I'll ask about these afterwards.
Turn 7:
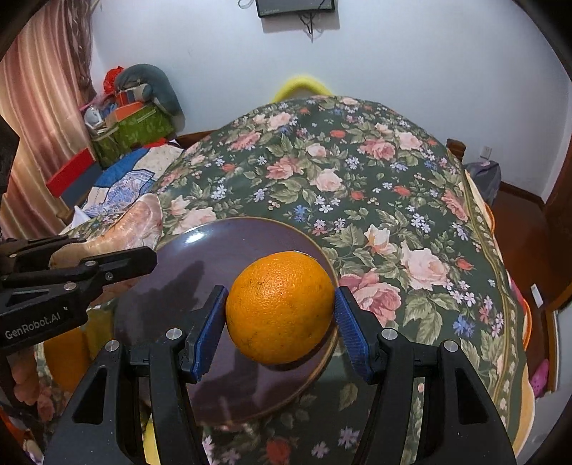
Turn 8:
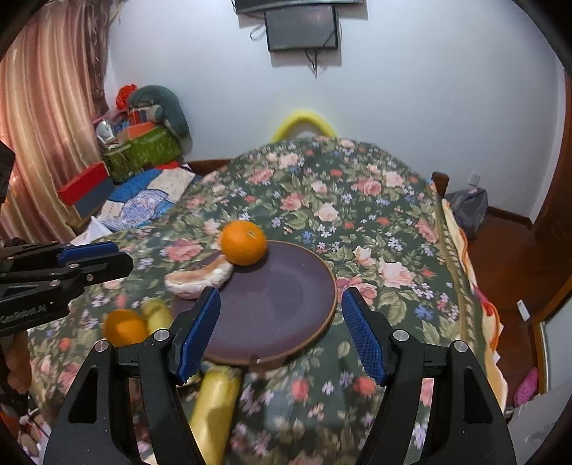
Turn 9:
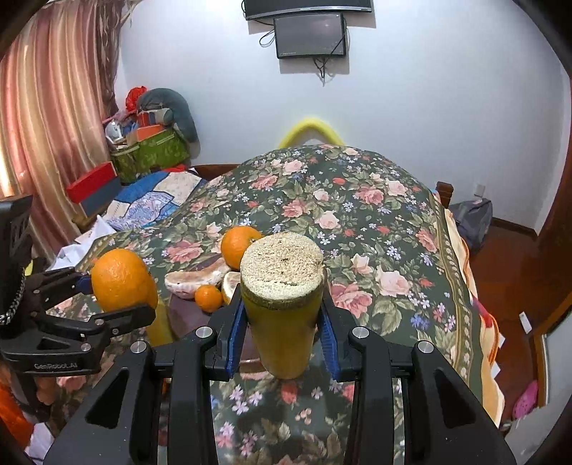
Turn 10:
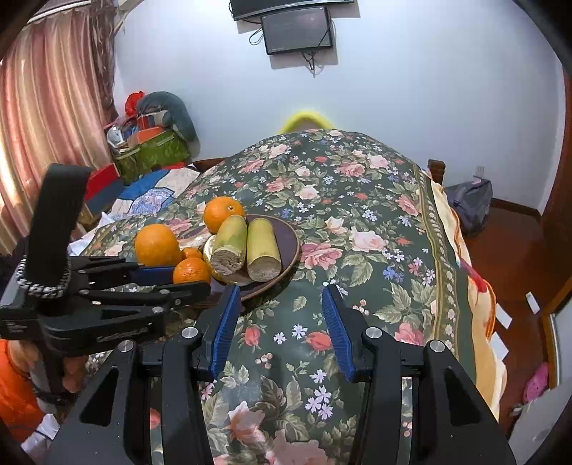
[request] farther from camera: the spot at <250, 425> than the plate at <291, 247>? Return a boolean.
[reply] false
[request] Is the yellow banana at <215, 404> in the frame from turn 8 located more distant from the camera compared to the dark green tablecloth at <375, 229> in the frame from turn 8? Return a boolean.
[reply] false
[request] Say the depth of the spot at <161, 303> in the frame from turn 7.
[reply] 6.9 inches
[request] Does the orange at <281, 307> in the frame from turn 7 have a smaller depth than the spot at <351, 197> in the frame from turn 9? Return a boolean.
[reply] true
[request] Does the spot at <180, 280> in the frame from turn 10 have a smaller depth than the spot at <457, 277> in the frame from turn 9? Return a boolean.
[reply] true
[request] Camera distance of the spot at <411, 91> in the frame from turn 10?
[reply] 35.9 inches
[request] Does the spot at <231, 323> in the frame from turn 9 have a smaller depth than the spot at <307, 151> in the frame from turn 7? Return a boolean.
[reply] true
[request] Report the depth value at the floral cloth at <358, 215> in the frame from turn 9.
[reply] 15.8 inches
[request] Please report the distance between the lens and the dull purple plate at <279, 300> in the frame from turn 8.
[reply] 9.8 inches
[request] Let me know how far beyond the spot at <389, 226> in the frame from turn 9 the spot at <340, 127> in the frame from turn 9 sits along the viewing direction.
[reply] 33.0 inches
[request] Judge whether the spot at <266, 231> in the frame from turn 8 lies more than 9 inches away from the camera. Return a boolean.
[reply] true
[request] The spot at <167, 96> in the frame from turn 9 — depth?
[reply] 47.4 inches
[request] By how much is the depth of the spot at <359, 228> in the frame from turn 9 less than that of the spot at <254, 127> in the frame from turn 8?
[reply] 38.5 inches
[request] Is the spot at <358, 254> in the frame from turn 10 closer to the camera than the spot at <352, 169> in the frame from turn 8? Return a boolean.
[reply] true
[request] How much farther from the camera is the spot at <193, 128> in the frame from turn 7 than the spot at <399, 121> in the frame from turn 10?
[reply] 13.2 inches
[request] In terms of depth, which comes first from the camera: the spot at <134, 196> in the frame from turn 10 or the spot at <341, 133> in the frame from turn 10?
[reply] the spot at <341, 133> in the frame from turn 10
